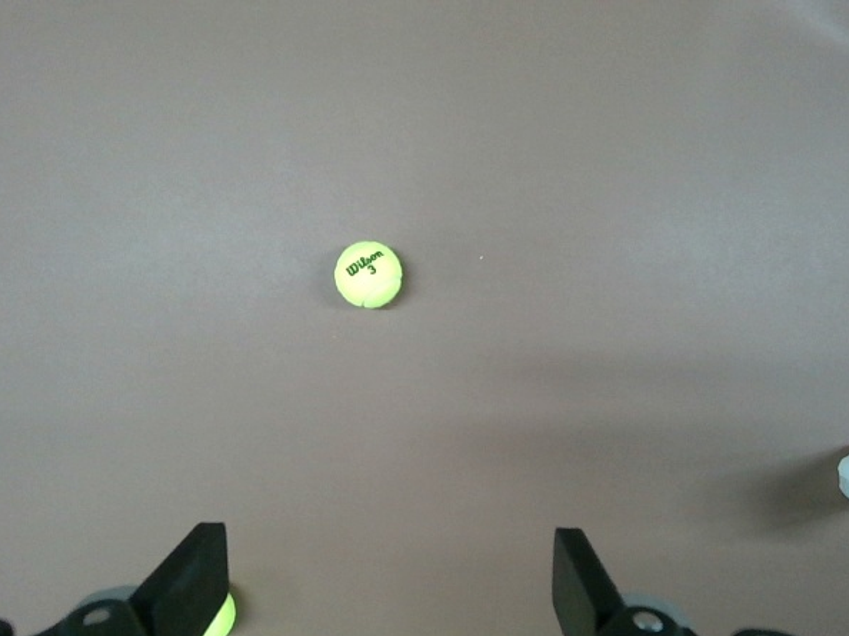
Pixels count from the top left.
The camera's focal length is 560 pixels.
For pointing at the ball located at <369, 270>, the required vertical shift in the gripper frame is up.
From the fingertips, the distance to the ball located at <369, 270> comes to 408 mm.
